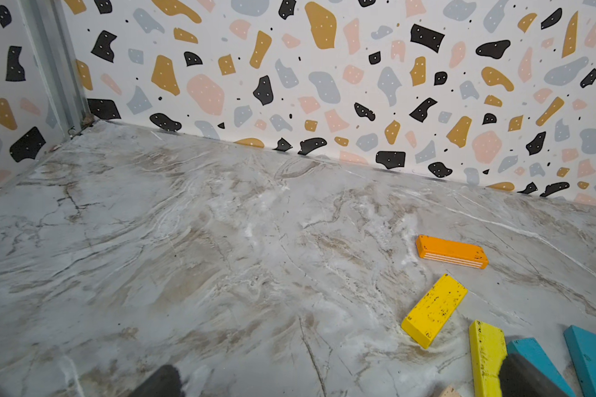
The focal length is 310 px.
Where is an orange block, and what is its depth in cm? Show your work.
Pixel: (435, 249)
Edge pixels: (416, 245), (486, 258)
Apparent size = sqrt((486 - 416)^2 + (258 - 245)^2) = 71 px
Real size: about 9.0 cm
Depth = focal length * real size / apparent size = 310 * 9.0 / 71 = 39.3 cm
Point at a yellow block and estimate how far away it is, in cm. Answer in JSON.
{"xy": [426, 319], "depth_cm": 29.6}
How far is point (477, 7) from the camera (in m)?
0.438
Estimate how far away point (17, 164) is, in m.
0.417
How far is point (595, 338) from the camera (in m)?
0.319
